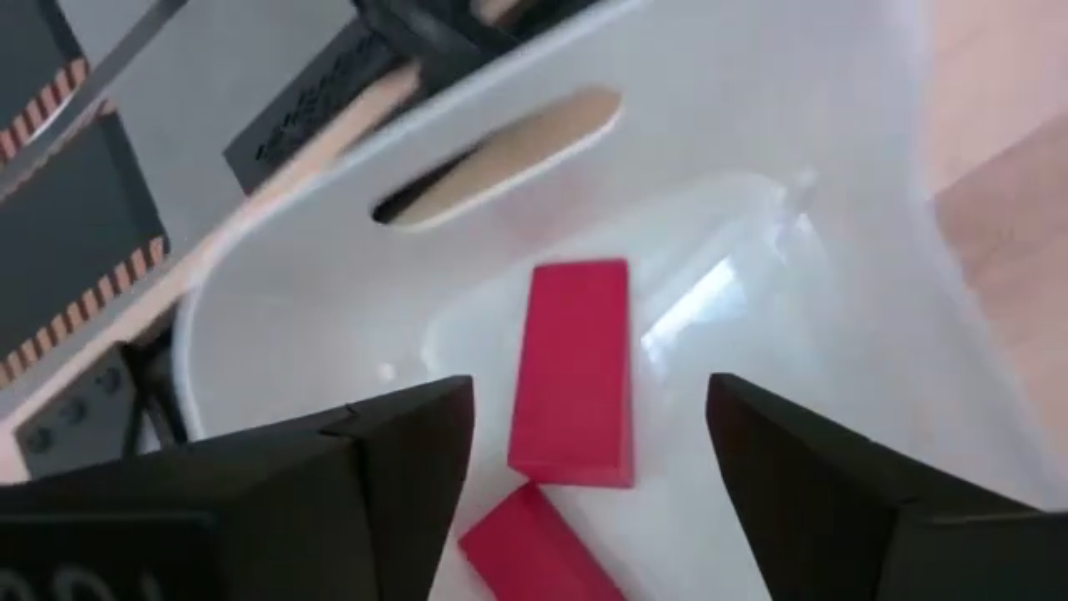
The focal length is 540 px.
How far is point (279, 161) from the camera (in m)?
0.181
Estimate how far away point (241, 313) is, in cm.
11.1
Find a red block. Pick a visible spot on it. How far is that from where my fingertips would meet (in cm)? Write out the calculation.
Where the fingertips would meet: pixel (589, 400), depth ≈ 11.0 cm
Red block: pixel (569, 444), depth ≈ 15.0 cm
Ahead = object depth − fingertip depth = 15.0 − 11.0 = 4.0 cm
Right of the fingertips ≈ -0.2 cm
Down from the fingertips ≈ 1.9 cm
Distance = √(ahead² + right² + down²) = √(4.0² + (-0.2)² + 1.9²) = 4.4 cm
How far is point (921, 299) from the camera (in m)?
0.140
